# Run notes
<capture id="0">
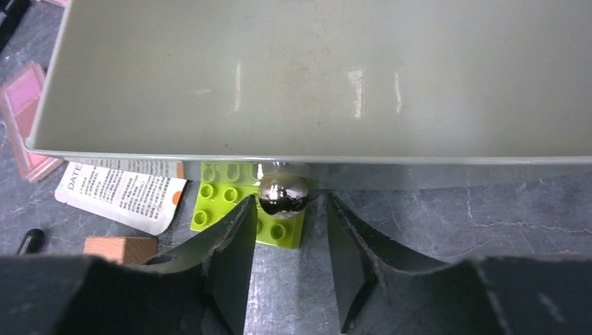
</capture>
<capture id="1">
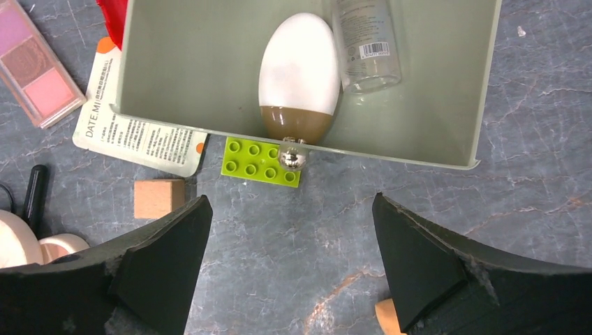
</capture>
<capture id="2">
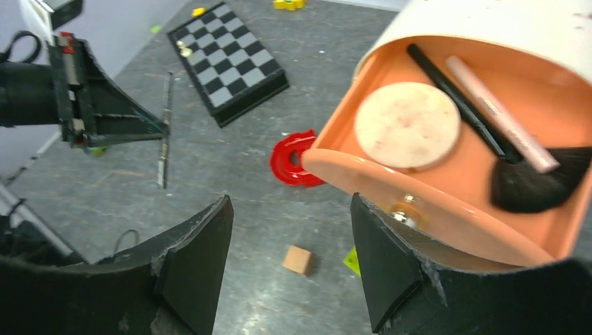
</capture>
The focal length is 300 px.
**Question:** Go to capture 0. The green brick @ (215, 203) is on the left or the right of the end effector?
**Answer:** left

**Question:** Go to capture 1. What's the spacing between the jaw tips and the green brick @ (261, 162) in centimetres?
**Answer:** around 9.9 centimeters

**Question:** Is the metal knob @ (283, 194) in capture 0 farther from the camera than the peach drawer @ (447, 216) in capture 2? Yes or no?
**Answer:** no

